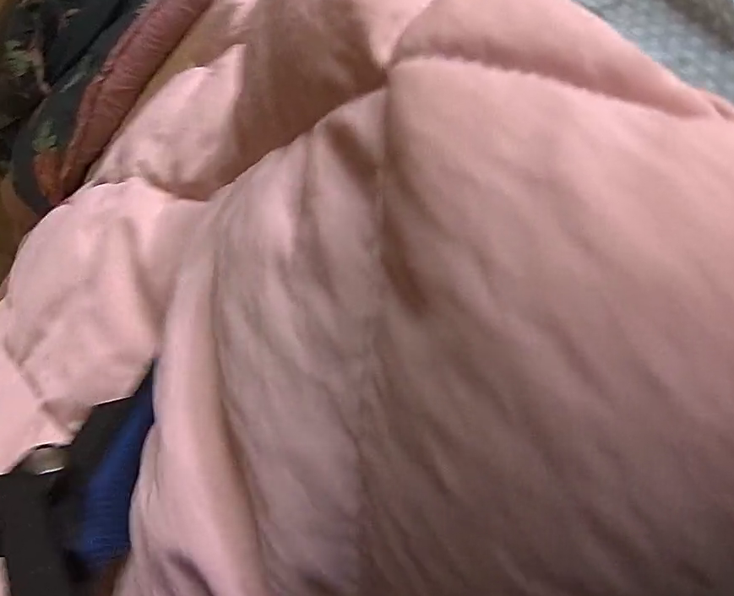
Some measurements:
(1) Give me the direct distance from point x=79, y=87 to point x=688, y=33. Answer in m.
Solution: Straight-line distance, point x=79, y=87 to point x=688, y=33: 1.181 m.
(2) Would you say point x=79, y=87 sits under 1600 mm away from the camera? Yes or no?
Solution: yes
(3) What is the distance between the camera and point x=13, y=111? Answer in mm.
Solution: The camera is separated from point x=13, y=111 by 1136 mm.
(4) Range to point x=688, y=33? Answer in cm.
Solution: From the viewpoint of this photo, point x=688, y=33 is 11.8 cm away.
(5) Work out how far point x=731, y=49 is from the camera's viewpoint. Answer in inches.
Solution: Point x=731, y=49 has a depth from the camera of 4.1 in.
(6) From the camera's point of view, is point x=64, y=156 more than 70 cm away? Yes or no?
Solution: yes
